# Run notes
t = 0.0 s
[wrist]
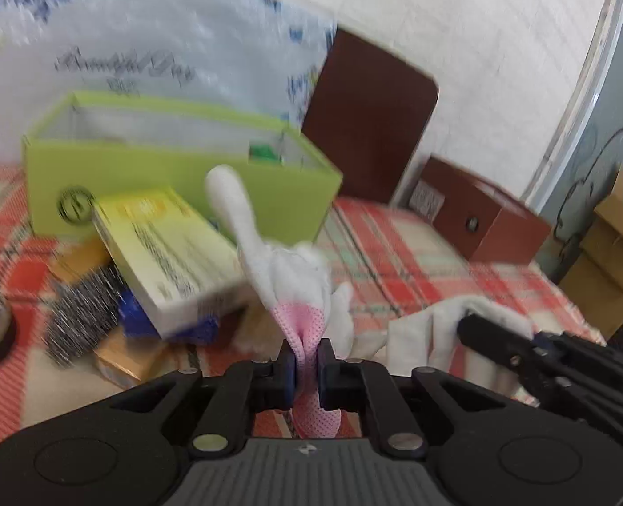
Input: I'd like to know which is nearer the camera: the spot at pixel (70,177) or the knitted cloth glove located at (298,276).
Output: the knitted cloth glove located at (298,276)
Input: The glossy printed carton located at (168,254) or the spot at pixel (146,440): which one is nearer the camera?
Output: the spot at pixel (146,440)
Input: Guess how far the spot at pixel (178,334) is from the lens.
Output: roughly 17.1 cm
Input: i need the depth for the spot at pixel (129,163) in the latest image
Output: roughly 21.0 cm
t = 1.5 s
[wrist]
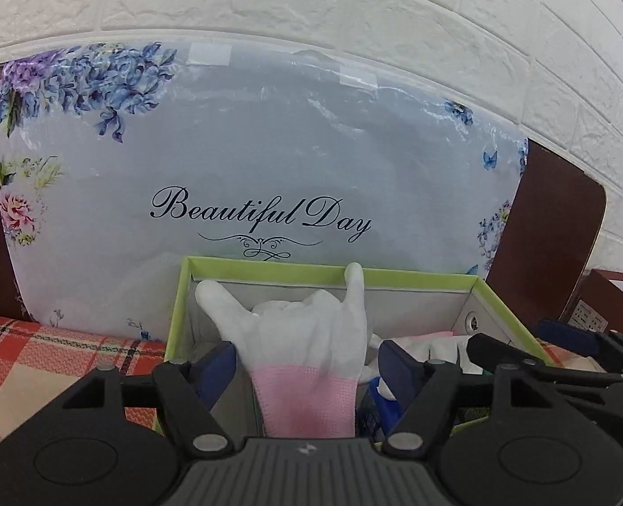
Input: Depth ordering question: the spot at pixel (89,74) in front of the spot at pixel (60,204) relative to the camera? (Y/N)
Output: Y
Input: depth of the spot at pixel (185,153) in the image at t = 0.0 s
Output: roughly 22.5 cm
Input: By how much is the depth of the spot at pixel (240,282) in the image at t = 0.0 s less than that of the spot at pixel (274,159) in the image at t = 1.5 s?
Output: 4.9 cm
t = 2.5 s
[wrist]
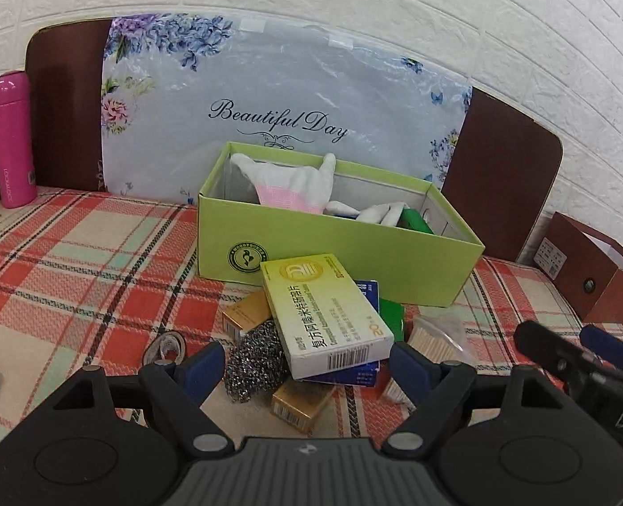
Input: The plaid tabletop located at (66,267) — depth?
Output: roughly 26.2 cm
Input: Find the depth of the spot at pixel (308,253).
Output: roughly 29.2 cm
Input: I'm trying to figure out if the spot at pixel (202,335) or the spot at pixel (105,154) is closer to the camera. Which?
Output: the spot at pixel (202,335)
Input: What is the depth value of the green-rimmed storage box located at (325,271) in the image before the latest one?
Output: roughly 26.4 cm
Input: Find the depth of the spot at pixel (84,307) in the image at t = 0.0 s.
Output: roughly 14.9 cm
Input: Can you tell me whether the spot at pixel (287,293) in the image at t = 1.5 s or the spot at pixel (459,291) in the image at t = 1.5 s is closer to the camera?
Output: the spot at pixel (287,293) in the image at t = 1.5 s
